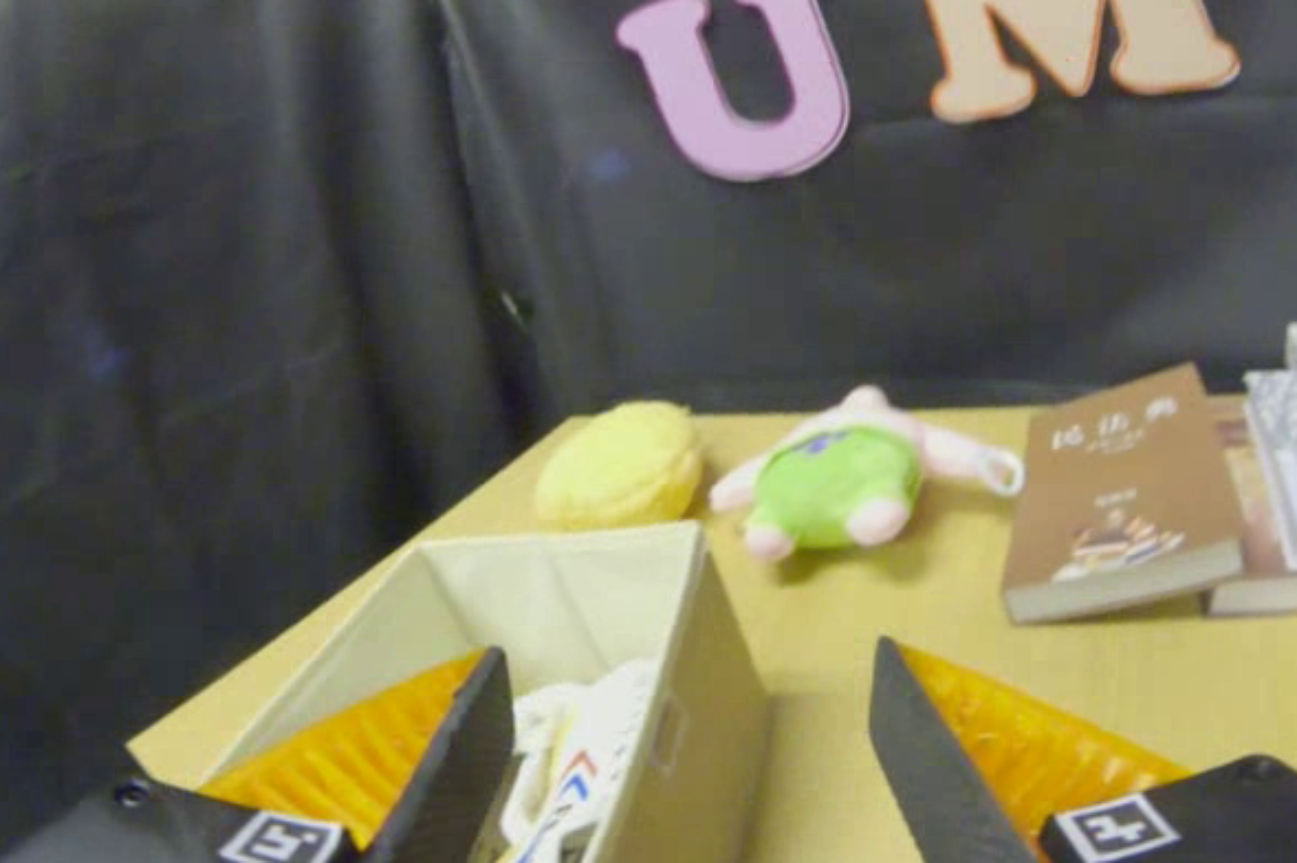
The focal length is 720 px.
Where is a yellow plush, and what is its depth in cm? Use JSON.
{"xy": [619, 463], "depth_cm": 65.7}
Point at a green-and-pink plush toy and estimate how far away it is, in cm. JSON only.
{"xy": [844, 478], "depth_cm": 53.0}
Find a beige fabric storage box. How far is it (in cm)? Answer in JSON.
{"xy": [699, 758], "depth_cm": 27.9}
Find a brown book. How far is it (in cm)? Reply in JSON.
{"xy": [1119, 492], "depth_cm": 45.3}
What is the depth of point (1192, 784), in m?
0.07
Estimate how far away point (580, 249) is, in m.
1.11
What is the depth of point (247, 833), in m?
0.06
